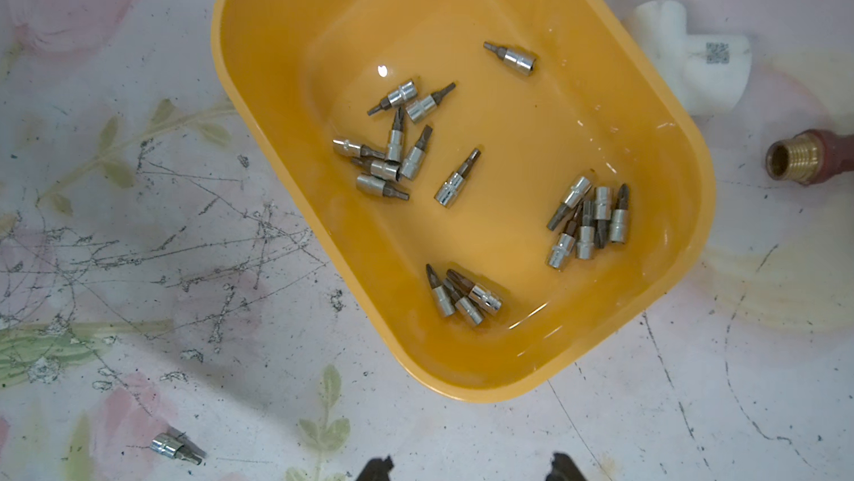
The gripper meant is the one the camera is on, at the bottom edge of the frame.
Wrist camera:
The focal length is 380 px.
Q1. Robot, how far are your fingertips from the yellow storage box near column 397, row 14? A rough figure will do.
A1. around 250 mm

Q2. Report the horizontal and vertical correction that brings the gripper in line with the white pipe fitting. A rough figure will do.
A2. 112 mm to the right and 82 mm up

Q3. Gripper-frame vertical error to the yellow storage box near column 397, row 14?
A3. 109 mm up

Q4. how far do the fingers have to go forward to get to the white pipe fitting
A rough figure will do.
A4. around 150 mm

